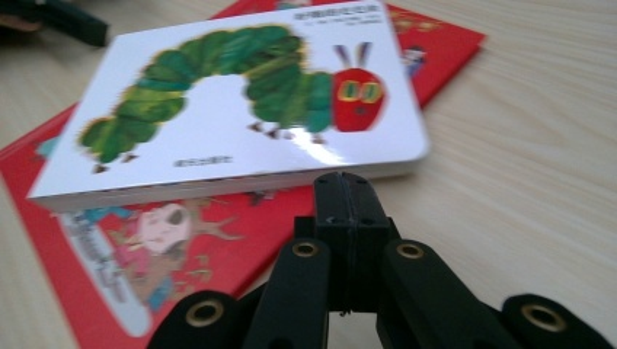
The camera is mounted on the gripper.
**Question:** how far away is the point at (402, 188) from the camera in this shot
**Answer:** 14.7 centimeters

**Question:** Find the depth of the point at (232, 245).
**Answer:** 13.2 centimeters

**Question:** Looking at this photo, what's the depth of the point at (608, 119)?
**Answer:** 15.1 centimeters

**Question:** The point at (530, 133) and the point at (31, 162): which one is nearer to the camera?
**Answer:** the point at (530, 133)

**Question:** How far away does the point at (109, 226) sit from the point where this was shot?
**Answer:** 14.6 centimeters

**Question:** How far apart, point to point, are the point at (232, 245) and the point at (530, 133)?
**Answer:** 15.0 centimeters

